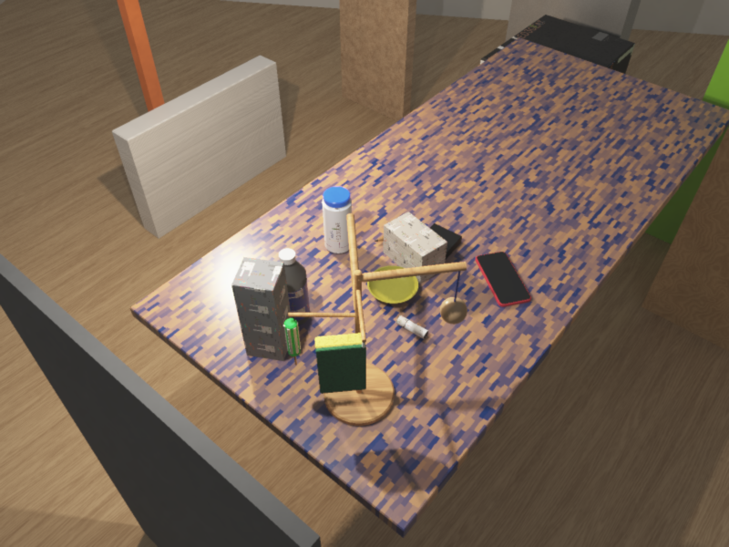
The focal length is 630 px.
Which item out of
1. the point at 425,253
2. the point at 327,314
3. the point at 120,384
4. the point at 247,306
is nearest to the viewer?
the point at 120,384

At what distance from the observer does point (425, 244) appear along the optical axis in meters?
1.30

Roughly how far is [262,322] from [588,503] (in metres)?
1.23

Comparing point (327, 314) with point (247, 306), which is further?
point (247, 306)

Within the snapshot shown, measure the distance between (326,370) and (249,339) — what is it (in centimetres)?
30.3

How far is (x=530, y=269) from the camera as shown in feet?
4.49

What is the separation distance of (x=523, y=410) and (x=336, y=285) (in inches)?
39.35

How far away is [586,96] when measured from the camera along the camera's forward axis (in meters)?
1.85

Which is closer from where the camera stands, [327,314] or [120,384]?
[120,384]

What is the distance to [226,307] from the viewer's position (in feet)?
4.24

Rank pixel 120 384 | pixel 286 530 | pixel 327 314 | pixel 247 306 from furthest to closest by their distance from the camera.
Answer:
pixel 247 306, pixel 327 314, pixel 120 384, pixel 286 530

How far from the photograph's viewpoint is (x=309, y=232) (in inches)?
56.96

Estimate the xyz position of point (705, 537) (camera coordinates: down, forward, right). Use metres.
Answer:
(0.733, 1.764, 0.949)

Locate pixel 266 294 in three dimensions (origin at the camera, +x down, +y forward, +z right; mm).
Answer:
(36, 1067, -165)

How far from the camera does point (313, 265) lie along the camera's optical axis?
1.38 m

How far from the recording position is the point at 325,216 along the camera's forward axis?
4.364 feet

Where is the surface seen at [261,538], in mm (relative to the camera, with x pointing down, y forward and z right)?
(305, 731, -119)

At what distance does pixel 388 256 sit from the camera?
4.563ft

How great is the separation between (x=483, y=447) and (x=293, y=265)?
1.08 metres

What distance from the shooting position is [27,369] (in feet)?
7.05

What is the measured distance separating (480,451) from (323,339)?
3.998 ft

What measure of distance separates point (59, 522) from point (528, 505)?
133.5 cm

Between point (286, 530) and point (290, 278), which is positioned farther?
point (290, 278)
